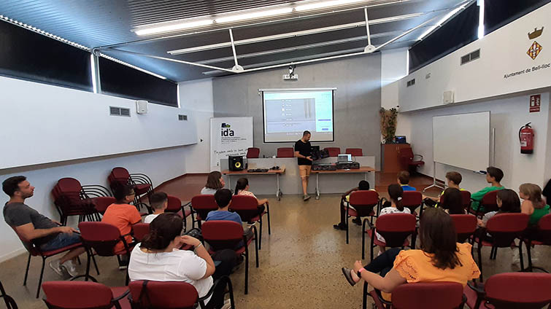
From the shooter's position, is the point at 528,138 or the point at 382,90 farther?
the point at 382,90

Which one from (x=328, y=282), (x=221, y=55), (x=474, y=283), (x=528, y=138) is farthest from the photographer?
(x=221, y=55)

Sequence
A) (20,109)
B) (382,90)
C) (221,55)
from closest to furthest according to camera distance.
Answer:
(20,109), (221,55), (382,90)

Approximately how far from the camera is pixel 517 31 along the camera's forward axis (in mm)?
4098

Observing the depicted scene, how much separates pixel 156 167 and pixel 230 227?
19.8 feet

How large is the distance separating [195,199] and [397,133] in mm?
7932

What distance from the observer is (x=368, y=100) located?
30.7ft

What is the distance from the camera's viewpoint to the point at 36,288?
2.91 meters

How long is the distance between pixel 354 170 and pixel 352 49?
15.2 ft

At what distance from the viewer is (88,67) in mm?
5277

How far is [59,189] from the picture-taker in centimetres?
438

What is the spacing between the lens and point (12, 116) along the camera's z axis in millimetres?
3377

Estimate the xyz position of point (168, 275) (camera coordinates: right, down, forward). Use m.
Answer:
(-0.65, 0.74, 1.62)

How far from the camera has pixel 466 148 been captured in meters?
5.65

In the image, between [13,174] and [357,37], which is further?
[357,37]

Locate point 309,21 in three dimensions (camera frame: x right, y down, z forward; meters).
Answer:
(0.73, -2.83, 5.68)

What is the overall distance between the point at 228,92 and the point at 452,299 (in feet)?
29.5

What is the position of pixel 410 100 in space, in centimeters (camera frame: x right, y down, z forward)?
(414, -164, 820)

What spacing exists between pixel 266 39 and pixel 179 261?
5.71 metres

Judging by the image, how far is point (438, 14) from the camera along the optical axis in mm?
6508

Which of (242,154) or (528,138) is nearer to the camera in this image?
(528,138)

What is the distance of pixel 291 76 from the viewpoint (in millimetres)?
8109

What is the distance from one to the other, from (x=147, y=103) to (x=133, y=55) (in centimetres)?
107
